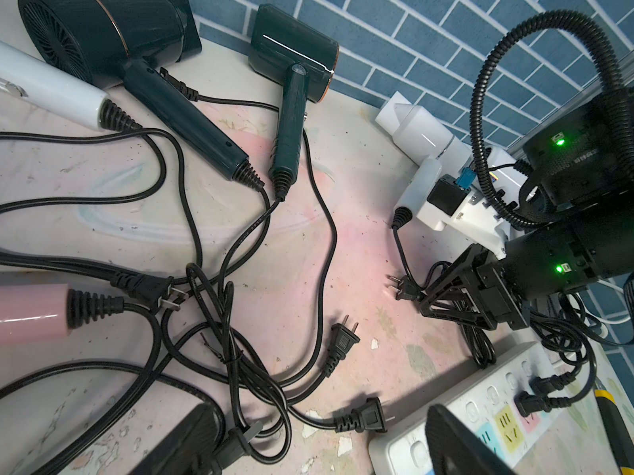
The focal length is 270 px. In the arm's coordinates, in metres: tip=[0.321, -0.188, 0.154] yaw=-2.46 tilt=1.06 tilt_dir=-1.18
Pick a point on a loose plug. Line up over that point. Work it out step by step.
Loose plug: at (363, 417)
Where the gripper would land: (242, 411)
Gap right in the image ≈ 0.106 m
Gap up in the image ≈ -0.004 m
Image right, in the arm's axes = (cos(yaw), sin(yaw)) = (cos(-2.46), sin(-2.46)) = (-0.777, -0.630)
Image up, in the arm's axes = (-sin(yaw), cos(yaw)) = (0.630, -0.777)
Move = gap right × image right + gap up × image up = 0.106 × (-0.777, -0.630) + (-0.004) × (0.630, -0.777) = (-0.085, -0.064) m
New position = tip + move = (0.321, -0.188) + (-0.085, -0.064) = (0.236, -0.252) m
Distance to move = √((-0.085)² + (-0.064)²) = 0.106 m
Lined up before the move (within 0.02 m)? 0.106 ≥ 0.02, so no
